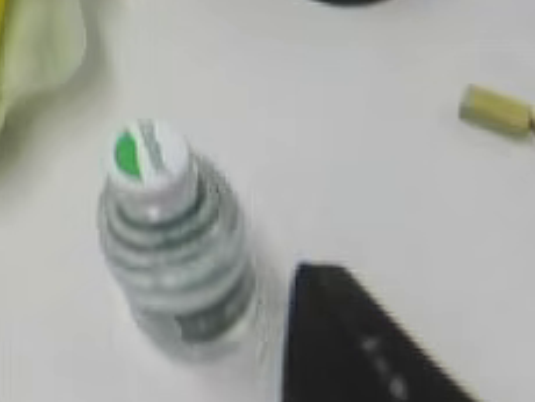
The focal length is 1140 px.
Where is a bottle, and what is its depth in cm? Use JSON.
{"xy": [180, 245], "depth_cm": 42.5}
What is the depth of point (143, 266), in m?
0.435
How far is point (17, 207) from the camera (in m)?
0.587
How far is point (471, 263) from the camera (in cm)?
53.1
